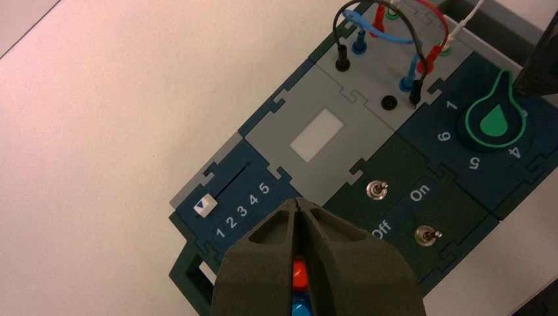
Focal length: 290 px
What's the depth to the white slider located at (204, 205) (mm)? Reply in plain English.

It's 269 millimetres away.

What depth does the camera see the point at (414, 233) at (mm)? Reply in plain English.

About 240 millimetres.

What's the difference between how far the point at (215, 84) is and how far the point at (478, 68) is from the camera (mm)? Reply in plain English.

142 millimetres farther.

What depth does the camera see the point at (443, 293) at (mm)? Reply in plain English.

306 millimetres or so.

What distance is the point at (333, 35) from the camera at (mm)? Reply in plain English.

About 277 millimetres.

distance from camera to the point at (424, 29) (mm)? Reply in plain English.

Around 262 millimetres.

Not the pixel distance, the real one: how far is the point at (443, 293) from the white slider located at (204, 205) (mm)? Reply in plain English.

Approximately 270 millimetres.

